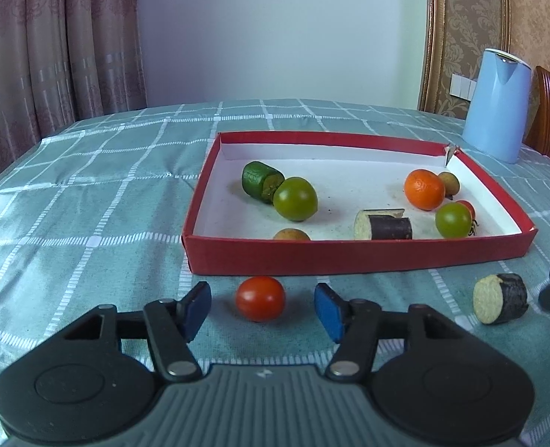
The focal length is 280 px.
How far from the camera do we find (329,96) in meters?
1.070

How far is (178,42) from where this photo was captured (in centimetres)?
98.1

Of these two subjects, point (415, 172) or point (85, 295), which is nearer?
point (85, 295)

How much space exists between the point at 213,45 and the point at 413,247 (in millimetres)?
1177

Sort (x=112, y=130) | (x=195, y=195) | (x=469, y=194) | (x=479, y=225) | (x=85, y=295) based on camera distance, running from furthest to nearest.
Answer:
(x=112, y=130)
(x=469, y=194)
(x=479, y=225)
(x=195, y=195)
(x=85, y=295)

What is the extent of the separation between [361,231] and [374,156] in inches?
6.89

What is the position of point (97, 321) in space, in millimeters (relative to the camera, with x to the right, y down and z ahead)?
(-62, 35, 79)

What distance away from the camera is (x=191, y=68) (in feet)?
3.451

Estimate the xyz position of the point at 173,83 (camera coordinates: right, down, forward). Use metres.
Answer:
(-0.460, -0.644, 1.098)

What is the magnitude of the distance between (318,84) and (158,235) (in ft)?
3.480

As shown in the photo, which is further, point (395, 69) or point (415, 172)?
point (395, 69)

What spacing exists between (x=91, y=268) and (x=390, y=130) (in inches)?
19.70

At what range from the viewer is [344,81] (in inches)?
40.24

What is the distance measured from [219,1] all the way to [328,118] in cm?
88.0

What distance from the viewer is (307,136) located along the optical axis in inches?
12.36

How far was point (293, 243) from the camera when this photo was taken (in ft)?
0.533

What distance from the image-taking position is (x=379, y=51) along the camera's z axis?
3.010 ft

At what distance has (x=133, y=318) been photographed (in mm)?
87

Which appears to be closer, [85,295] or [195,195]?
[85,295]

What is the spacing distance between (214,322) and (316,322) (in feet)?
0.196

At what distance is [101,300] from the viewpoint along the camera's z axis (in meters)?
0.153

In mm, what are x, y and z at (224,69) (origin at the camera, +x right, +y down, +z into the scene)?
(-211, -659, 1049)

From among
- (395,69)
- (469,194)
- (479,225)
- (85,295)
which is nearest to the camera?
(85,295)
